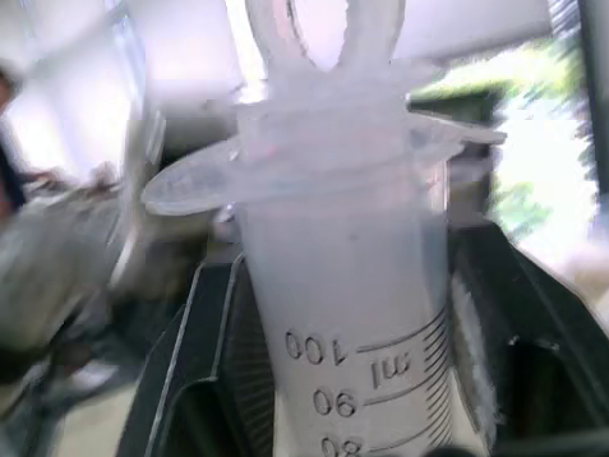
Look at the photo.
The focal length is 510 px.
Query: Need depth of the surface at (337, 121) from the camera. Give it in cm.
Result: 6.9 cm
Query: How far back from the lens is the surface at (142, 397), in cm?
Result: 6.3 cm
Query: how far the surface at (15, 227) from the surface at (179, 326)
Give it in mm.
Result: 263 mm
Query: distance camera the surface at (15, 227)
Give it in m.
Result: 0.290 m
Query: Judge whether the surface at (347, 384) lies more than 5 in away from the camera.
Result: No
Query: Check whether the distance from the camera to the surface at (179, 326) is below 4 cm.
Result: No
